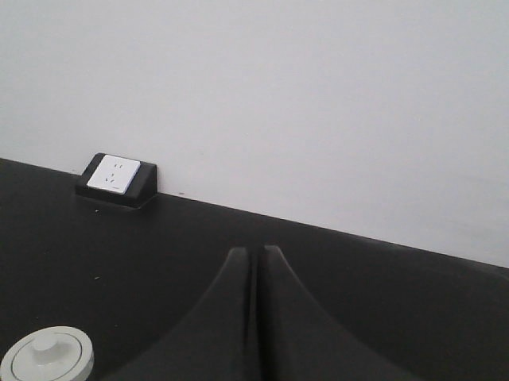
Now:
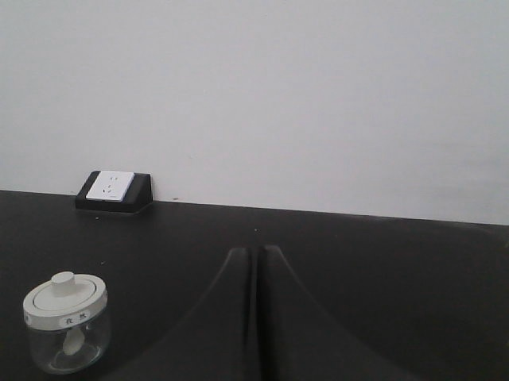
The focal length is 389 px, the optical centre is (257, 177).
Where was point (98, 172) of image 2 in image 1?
[102, 156]
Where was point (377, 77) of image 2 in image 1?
[420, 97]
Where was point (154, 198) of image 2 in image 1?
[159, 190]
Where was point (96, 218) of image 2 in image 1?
[96, 211]
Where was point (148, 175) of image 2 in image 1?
[154, 166]
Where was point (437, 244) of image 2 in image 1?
[455, 291]
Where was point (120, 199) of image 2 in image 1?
[122, 192]
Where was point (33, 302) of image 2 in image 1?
[11, 368]
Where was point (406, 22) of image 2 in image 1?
[465, 40]
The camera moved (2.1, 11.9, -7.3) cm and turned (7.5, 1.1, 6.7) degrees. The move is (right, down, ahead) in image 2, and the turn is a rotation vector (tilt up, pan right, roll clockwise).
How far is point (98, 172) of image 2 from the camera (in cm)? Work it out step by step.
In image 1: (102, 156)
Lens distortion: small
With the camera's turn undone = (102, 156) rotated by (-7.5, -1.1, -6.7) degrees = (94, 226)
Disparity in y = 226 − 172 = 54 px
Pixels from centre = 226 − 177 = 49 px
Depth = (focal length × move down − pixels from centre × move ahead) / disparity = (389 × 11.9 − 49 × (-7.3)) / 54 = (4629.1 − (-357.7)) / 54 = 4986.8 / 54 = 92.3 cm
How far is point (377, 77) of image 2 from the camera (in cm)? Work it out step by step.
In image 1: (420, 97)
Lens distortion: small
With the camera's turn undone = (420, 97) rotated by (-7.5, -1.1, -6.7) degrees = (401, 132)
Disparity in y = 132 − 77 = 55 px
Pixels from centre = 132 − 177 = -45 px
Depth = (focal length × move down − pixels from centre × move ahead) / disparity = (389 × 11.9 − (-45) × (-7.3)) / 55 = (4629.1 − 328.5) / 55 = 4300.6 / 55 = 78.2 cm
